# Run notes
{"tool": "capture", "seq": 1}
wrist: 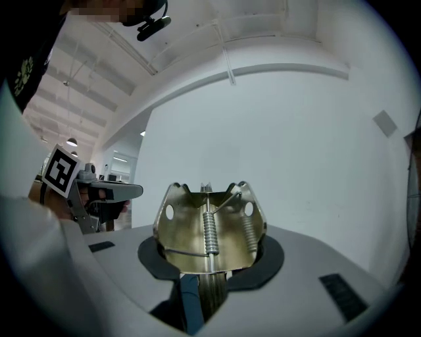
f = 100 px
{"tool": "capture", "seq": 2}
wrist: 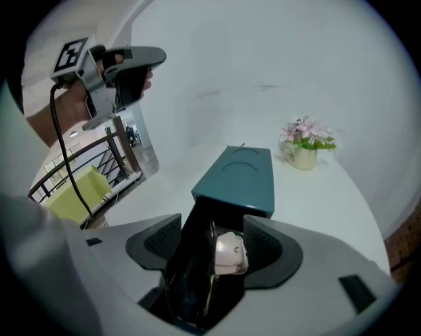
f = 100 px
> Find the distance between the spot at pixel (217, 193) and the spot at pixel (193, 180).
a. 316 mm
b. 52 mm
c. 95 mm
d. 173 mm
d.
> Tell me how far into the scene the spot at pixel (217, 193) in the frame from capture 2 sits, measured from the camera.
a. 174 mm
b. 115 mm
a.
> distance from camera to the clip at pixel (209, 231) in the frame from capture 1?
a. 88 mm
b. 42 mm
a.
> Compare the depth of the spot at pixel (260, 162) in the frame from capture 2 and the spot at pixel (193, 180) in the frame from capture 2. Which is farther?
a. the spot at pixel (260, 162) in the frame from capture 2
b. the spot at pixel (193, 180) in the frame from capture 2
b.
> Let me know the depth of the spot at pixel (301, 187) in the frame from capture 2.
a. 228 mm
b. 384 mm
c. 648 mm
a.
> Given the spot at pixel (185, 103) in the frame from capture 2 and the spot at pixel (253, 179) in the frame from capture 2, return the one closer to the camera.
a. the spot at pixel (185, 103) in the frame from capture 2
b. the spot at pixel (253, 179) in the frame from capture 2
b.
